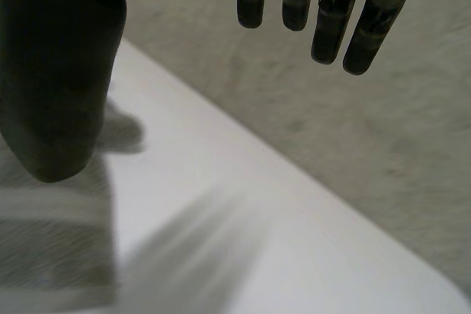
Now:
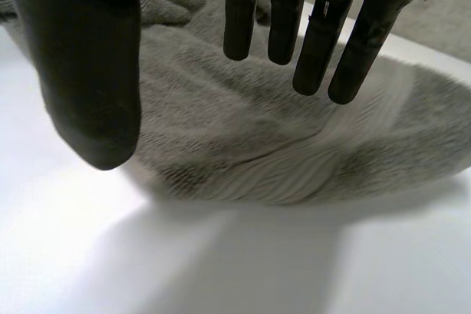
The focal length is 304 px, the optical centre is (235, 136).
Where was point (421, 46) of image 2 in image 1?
[287, 164]
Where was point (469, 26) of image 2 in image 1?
[326, 157]
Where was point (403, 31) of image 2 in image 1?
[275, 145]
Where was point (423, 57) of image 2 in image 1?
[285, 178]
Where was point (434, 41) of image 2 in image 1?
[298, 162]
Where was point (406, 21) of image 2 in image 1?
[278, 138]
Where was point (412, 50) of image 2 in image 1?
[278, 168]
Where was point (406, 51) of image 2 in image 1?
[272, 169]
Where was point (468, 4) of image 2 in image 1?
[326, 138]
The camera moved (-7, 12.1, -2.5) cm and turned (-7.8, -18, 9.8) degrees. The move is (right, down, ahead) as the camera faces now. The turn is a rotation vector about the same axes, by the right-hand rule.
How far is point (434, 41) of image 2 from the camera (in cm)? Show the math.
In image 1: (298, 162)
Lens distortion: small
With the camera's turn undone = (298, 162) rotated by (7.8, 18, -9.8) degrees = (409, 100)
Disparity in y = 100 - 41 = 59 px
Pixels from centre = 100 - 136 = -36 px
Depth = (focal length * move down - pixels from centre * move ahead) / disparity = (304 * 12.1 - (-36) * (-2.5)) / 59 = (3678.4 - 90) / 59 = 3588.4 / 59 = 60.8 cm
